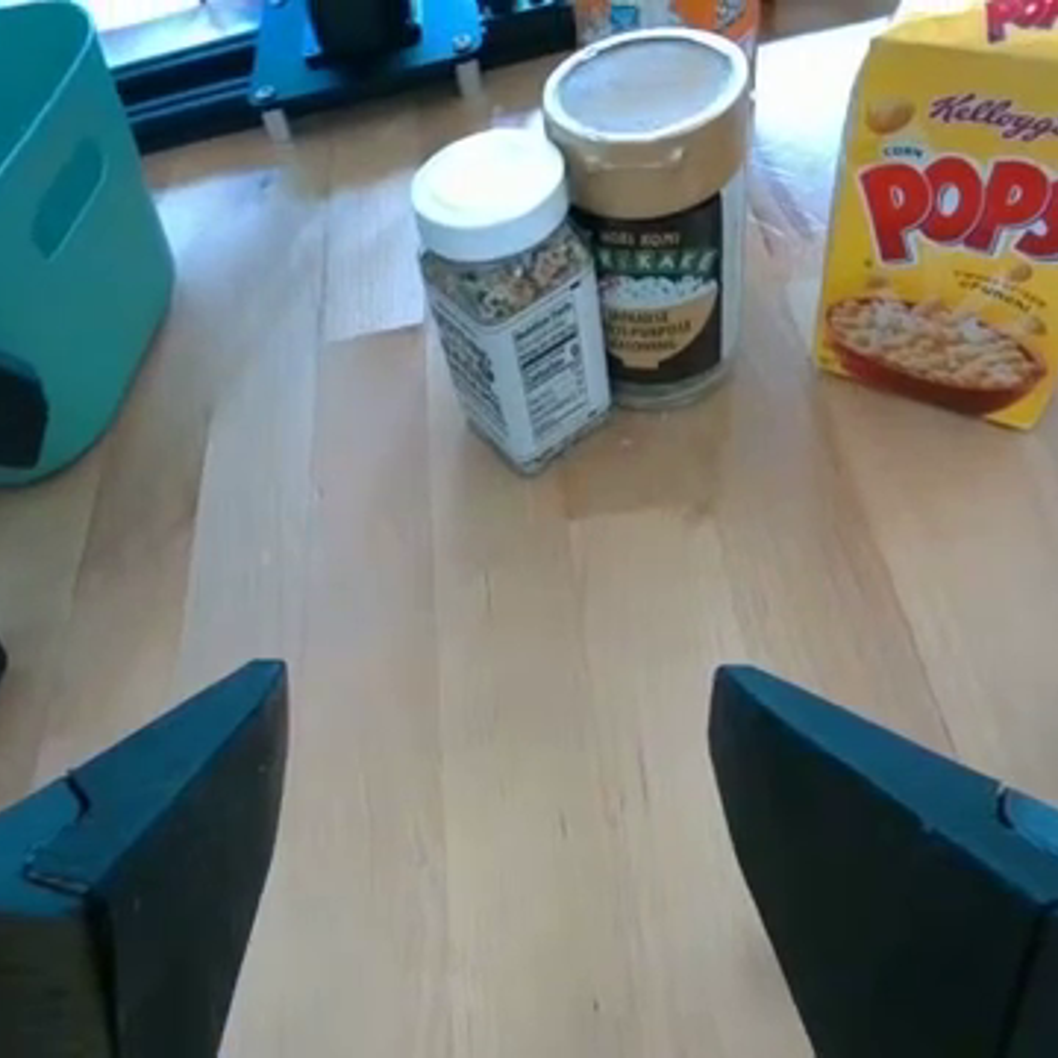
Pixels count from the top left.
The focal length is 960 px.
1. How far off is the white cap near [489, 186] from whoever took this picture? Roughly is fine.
From the viewpoint of this photo, the white cap near [489, 186] is 11 inches away.
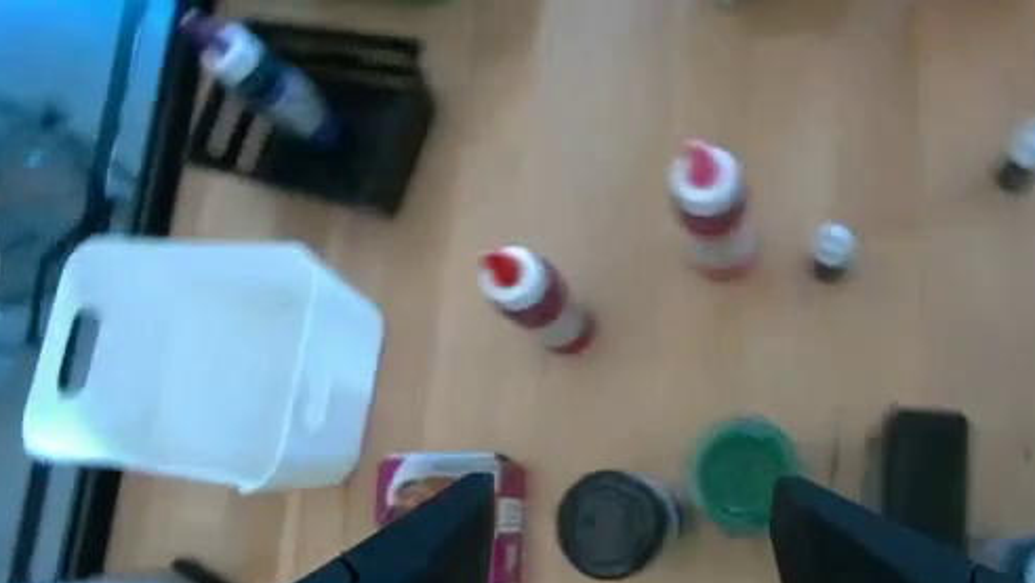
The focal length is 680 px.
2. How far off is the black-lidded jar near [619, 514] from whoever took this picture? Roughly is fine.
From the viewpoint of this photo, the black-lidded jar near [619, 514] is 11 inches away.
